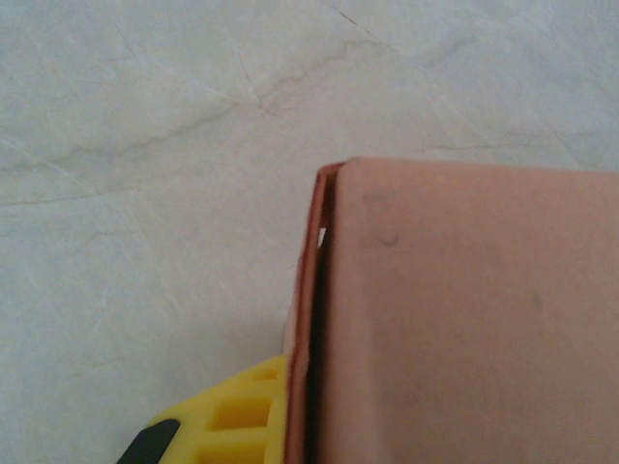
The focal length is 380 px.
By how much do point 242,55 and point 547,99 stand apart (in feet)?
0.513

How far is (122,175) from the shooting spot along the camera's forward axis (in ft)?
0.440

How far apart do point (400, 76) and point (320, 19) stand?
46 mm

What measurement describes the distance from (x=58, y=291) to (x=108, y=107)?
6.9 centimetres

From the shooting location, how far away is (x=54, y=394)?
110mm

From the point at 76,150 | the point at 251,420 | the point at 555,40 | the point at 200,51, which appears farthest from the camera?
the point at 555,40

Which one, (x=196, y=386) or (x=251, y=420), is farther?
(x=196, y=386)

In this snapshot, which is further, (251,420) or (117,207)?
(117,207)

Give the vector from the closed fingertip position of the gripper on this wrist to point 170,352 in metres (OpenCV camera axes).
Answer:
(-0.043, 0.003, 0.028)

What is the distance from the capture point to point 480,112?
18.1 cm

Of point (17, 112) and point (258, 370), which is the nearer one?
point (258, 370)

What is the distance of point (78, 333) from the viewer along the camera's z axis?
11.6 cm

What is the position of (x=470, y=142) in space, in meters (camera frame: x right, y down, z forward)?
(0.077, -0.042, 0.174)

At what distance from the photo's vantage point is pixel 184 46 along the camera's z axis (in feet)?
0.510

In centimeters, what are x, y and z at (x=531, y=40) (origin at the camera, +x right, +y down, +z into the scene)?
(12.5, -10.6, 20.6)

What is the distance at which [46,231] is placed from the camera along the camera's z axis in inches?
4.85

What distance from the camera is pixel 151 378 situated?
11.7 centimetres

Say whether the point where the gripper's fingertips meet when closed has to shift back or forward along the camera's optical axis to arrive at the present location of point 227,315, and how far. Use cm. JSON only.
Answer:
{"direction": "forward", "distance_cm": 3.5}

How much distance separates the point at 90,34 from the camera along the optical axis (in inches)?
5.82

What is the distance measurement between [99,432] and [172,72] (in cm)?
13.0

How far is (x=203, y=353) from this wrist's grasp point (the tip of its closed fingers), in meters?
0.045

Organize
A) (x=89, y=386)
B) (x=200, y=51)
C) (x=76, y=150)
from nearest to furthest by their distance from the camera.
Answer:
(x=89, y=386) < (x=76, y=150) < (x=200, y=51)

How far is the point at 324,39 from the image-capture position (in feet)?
0.569

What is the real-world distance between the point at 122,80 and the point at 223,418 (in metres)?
0.132

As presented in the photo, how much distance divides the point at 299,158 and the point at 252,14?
73mm

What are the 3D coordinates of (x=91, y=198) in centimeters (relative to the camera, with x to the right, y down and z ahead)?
(-7.3, -1.2, 12.9)

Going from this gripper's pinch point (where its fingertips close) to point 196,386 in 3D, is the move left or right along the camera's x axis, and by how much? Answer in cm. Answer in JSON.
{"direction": "left", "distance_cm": 3.5}
